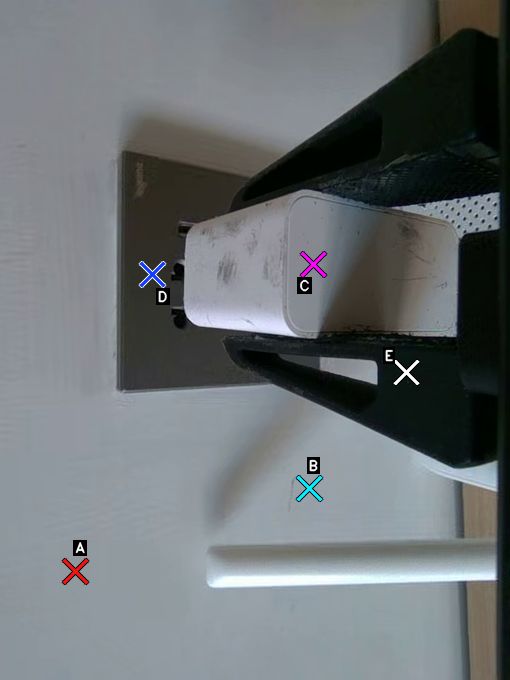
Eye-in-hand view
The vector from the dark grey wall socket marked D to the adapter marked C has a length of 90 millimeters.
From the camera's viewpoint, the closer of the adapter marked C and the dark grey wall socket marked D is the adapter.
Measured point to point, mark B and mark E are 150 millimeters apart.
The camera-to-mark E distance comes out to 74 millimeters.
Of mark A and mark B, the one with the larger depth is mark B.
